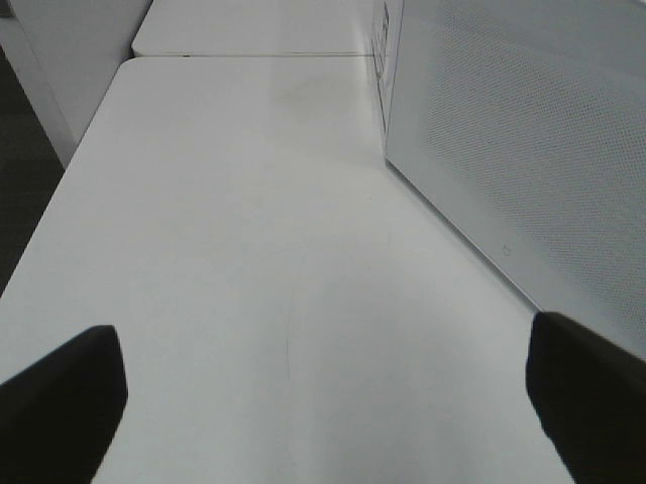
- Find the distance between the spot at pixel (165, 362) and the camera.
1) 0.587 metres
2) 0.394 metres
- 2
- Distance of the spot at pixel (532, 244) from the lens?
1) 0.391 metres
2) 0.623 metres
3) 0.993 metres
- 1
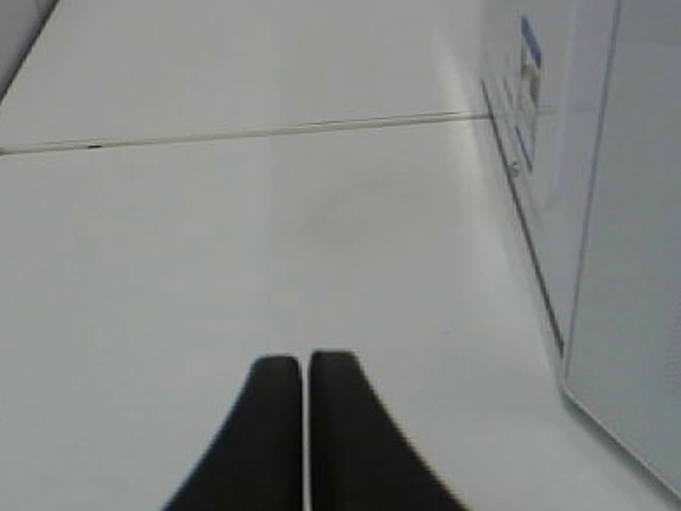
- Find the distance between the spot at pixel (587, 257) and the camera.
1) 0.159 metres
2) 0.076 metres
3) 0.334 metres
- 3
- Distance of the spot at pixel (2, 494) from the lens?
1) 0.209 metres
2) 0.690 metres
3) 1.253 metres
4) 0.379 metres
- 4
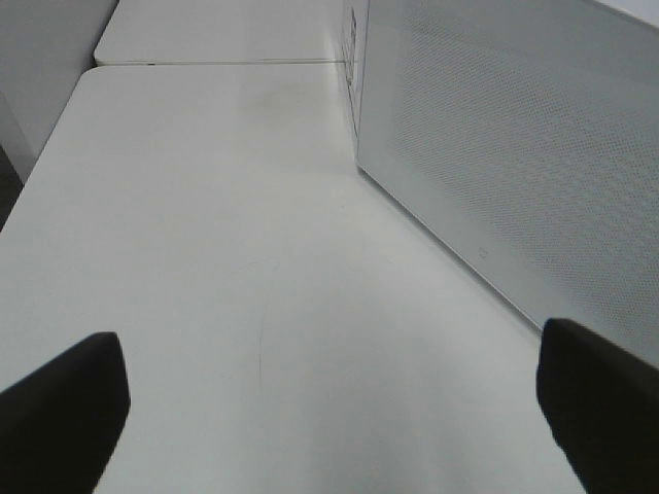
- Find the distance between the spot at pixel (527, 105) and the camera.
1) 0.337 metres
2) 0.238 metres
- 1
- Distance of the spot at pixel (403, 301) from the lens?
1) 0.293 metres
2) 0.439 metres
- 2
